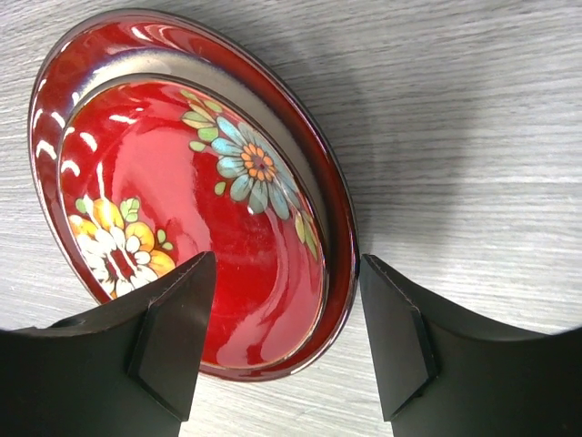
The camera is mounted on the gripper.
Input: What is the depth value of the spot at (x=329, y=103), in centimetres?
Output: 14.7 centimeters
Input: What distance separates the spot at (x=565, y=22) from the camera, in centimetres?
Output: 10.9 centimeters
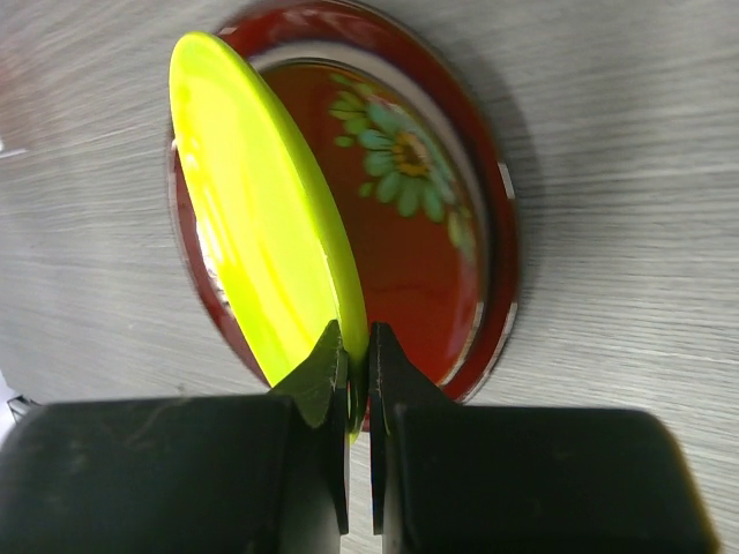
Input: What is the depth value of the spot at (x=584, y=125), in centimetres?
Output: 15.0 centimeters
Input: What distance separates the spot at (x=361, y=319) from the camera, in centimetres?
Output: 11.8 centimeters
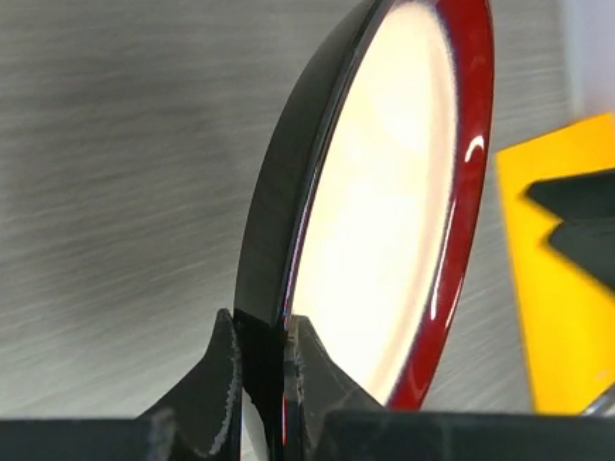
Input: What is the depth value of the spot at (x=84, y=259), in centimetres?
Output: 29.5 centimeters
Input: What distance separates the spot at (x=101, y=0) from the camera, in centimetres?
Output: 30.3 centimeters
